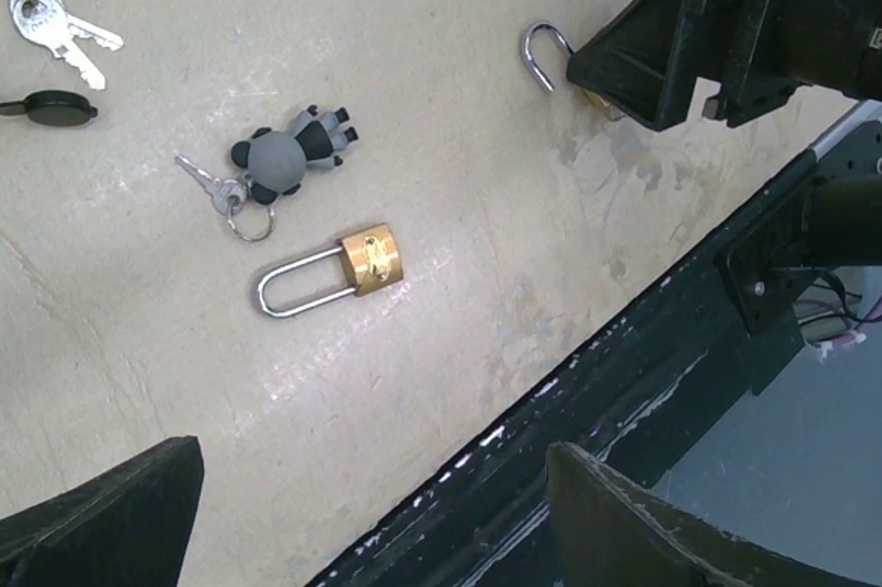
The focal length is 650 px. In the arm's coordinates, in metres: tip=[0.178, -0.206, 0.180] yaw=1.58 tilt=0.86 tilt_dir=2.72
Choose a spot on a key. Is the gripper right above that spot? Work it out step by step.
Key: at (228, 193)
Spot straight below the gripper: (224, 370)
Gap right in the picture ~ 0.002 m
Gap up in the picture ~ 0.080 m
Picture right, in the arm's axes = (cos(yaw), sin(yaw)) = (cos(1.58), sin(1.58)) = (-0.009, 1.000)
Picture up, in the arm's axes = (-sin(yaw), cos(yaw)) = (-1.000, -0.009)
Move = gap right * picture right + gap up * picture up = 0.002 * (-0.009, 1.000) + 0.080 * (-1.000, -0.009) = (-0.080, 0.001) m
New position = tip + move = (0.178, -0.206) + (-0.080, 0.001) = (0.098, -0.205) m
Length of the move = sqrt((-0.080)**2 + 0.001**2) = 0.080 m
Lined up (within 0.02 m)? 0.080 >= 0.02, so no
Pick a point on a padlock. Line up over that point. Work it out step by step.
Padlock: at (366, 249)
Spot straight below the gripper: (224, 370)
Gap right in the picture ~ 0.066 m
Gap up in the picture ~ 0.057 m
Picture right, in the arm's axes = (cos(yaw), sin(yaw)) = (cos(1.58), sin(1.58)) = (-0.009, 1.000)
Picture up, in the arm's axes = (-sin(yaw), cos(yaw)) = (-1.000, -0.009)
Move = gap right * picture right + gap up * picture up = 0.066 * (-0.009, 1.000) + 0.057 * (-1.000, -0.009) = (-0.058, 0.065) m
New position = tip + move = (0.178, -0.206) + (-0.058, 0.065) = (0.120, -0.141) m
Length of the move = sqrt((-0.058)**2 + 0.065**2) = 0.087 m
Lined up before moving (within 0.02 m)? 0.087 >= 0.02, so no
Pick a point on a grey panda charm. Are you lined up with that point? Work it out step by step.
Grey panda charm: at (274, 156)
Spot straight below the gripper: (224, 370)
Gap right in the picture ~ 0.019 m
Gap up in the picture ~ 0.096 m
Picture right, in the arm's axes = (cos(yaw), sin(yaw)) = (cos(1.58), sin(1.58)) = (-0.009, 1.000)
Picture up, in the arm's axes = (-sin(yaw), cos(yaw)) = (-1.000, -0.009)
Move = gap right * picture right + gap up * picture up = 0.019 * (-0.009, 1.000) + 0.096 * (-1.000, -0.009) = (-0.096, 0.018) m
New position = tip + move = (0.178, -0.206) + (-0.096, 0.018) = (0.082, -0.188) m
Length of the move = sqrt((-0.096)**2 + 0.018**2) = 0.098 m
Lined up (within 0.02 m)? 0.098 >= 0.02, so no
